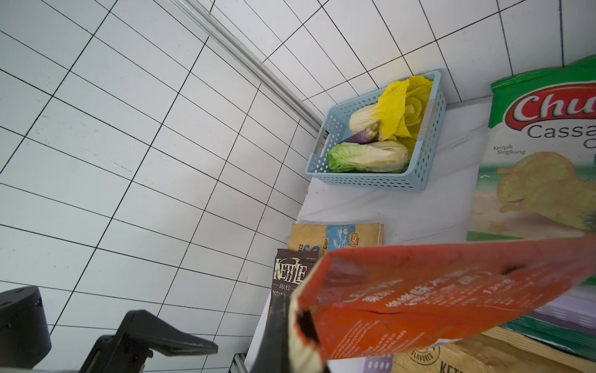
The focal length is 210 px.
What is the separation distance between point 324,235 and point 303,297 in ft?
1.51

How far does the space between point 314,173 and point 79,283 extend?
544mm

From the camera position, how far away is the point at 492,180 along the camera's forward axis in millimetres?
323

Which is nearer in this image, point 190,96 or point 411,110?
point 411,110

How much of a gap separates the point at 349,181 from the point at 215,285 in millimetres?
442

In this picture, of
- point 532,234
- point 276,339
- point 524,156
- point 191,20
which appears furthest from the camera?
point 191,20

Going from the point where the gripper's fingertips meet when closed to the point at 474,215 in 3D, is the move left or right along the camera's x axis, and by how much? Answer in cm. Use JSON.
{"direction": "right", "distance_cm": 29.1}

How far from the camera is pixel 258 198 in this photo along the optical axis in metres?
0.64

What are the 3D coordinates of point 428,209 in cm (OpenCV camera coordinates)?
(25.7, 4.0, 38.6)

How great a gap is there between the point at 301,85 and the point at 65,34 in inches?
19.89

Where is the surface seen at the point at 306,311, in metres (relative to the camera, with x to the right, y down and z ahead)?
(0.006, 0.044, 0.079)

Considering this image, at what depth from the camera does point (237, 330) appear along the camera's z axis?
61.6cm

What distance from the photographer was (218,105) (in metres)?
0.56

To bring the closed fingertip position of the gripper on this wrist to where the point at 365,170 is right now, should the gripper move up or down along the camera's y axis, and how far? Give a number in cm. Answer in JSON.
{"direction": "up", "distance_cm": 8.5}

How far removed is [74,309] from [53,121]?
33.8 centimetres

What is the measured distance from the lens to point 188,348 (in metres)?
0.18

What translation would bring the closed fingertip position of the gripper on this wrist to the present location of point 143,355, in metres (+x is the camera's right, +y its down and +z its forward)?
(-0.129, 0.088, 0.088)

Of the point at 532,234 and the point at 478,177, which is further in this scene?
the point at 478,177

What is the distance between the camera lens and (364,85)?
20.14 inches

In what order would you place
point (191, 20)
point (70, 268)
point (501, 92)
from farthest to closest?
point (191, 20), point (70, 268), point (501, 92)

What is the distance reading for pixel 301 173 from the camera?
72.5 centimetres

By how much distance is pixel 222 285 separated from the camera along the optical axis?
58.3cm

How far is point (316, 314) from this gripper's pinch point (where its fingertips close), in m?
0.02

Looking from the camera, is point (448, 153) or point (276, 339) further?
point (448, 153)

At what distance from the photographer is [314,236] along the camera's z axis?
0.56 meters

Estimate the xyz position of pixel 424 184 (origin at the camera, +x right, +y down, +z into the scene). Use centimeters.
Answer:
(26.0, -0.3, 40.0)

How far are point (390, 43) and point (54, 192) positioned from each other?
685 mm
